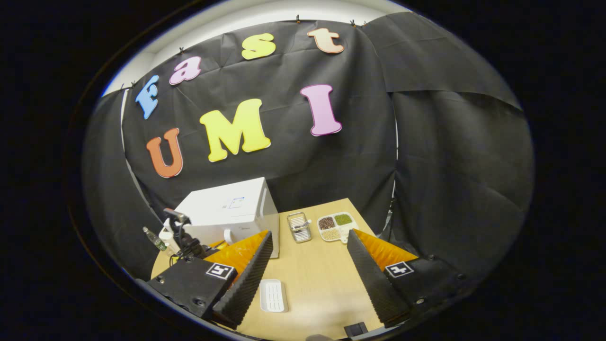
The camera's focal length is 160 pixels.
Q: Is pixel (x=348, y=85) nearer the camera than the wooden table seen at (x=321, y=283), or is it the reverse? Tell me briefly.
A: The wooden table seen at (x=321, y=283) is closer.
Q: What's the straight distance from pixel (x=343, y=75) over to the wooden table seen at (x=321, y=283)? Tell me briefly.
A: My estimate is 107 centimeters.
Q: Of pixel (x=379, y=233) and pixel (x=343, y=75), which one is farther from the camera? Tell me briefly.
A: I think pixel (x=379, y=233).
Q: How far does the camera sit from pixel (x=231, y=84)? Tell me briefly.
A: It's about 63 centimeters away.
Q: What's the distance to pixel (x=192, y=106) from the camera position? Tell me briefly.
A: Pixel (x=192, y=106) sits about 60 centimeters away.
